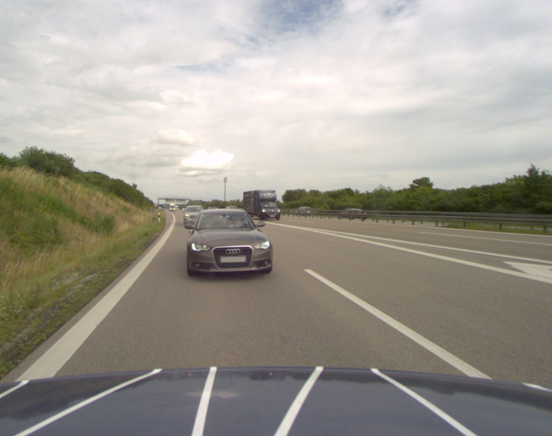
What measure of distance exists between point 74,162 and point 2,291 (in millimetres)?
51064

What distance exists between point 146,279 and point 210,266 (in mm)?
2007

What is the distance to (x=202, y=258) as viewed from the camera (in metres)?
6.18

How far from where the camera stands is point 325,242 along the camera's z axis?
46.2ft

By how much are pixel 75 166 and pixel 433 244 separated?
181 feet

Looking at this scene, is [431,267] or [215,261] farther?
[431,267]

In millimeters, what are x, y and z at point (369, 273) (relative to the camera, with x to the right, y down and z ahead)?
(2043, 1280, 7939)

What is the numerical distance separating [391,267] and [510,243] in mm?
7815

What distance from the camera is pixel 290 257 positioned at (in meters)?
10.1

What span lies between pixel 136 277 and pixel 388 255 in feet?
24.6

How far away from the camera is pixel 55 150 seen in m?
43.5

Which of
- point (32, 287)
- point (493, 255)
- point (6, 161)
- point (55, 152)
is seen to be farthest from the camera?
point (55, 152)

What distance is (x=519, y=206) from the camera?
40.1 m

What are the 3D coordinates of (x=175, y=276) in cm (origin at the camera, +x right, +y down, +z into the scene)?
(-245, 140, 718)

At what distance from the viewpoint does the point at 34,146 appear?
136 ft

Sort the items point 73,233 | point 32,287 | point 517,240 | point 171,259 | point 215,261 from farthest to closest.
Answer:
point 517,240, point 73,233, point 171,259, point 32,287, point 215,261

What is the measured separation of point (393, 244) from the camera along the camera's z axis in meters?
13.3

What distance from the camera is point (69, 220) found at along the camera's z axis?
52.6 ft

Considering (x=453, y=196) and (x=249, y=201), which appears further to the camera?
(x=453, y=196)

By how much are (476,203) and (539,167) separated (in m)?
6.59

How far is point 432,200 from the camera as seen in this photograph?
50.0 metres

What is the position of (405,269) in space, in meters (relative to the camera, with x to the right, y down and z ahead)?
(3.03, 1.25, 8.63)

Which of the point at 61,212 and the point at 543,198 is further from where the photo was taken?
the point at 543,198
